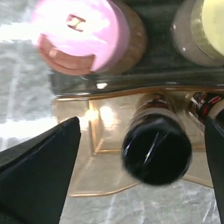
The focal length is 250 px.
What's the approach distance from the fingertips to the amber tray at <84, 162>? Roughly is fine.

About 3 cm

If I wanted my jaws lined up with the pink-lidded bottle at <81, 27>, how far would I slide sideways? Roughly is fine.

Left: 3 cm

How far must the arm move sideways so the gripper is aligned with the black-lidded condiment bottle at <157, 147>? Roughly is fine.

Right: 1 cm

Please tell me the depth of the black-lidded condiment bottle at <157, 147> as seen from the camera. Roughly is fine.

About 13 cm

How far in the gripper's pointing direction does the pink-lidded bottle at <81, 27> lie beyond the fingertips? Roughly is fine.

About 3 cm

